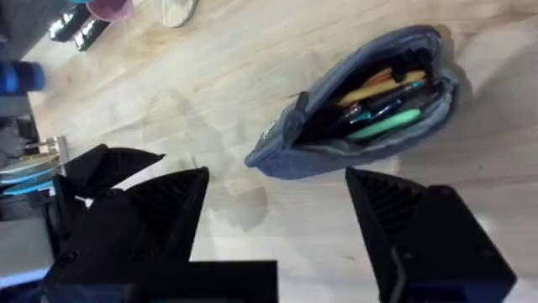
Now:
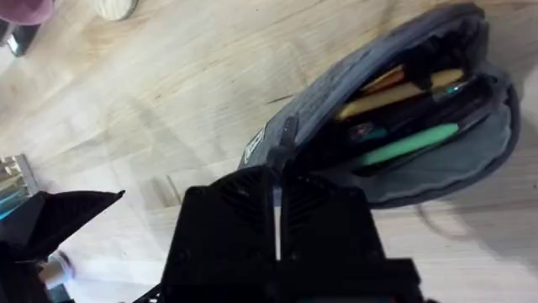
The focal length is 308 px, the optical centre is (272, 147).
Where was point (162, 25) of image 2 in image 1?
[209, 33]
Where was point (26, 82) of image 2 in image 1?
[82, 73]
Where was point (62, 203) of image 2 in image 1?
[116, 156]
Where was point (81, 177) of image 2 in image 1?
hidden
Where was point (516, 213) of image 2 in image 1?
[467, 190]
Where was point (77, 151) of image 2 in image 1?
[115, 134]
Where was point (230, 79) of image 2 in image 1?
[258, 77]
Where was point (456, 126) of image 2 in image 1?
[419, 111]
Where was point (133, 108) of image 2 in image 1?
[173, 99]
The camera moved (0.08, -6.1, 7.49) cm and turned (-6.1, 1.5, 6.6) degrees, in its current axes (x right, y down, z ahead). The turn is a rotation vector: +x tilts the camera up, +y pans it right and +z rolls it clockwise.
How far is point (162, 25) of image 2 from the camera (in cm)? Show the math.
Same point in image 1: (209, 33)
Lens distortion: small
Without the rotation = (209, 33) rotated by (6.1, -1.5, -6.6) degrees = (182, 2)
Parallax in y = 2 - 25 = -23 px
Pixels from centre = 2 - 147 = -145 px
Depth = (focal length * move down - pixels from centre * move ahead) / parallax = (308 * (-6.1) - (-145) * 7.49) / (-23) = (-1878.8 - (-1086.05)) / (-23) = -792.75 / (-23) = 34.5 cm
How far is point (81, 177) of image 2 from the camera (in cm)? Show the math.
Same point in image 1: hidden, so can't triangulate
Estimated depth ~ 55.8 cm
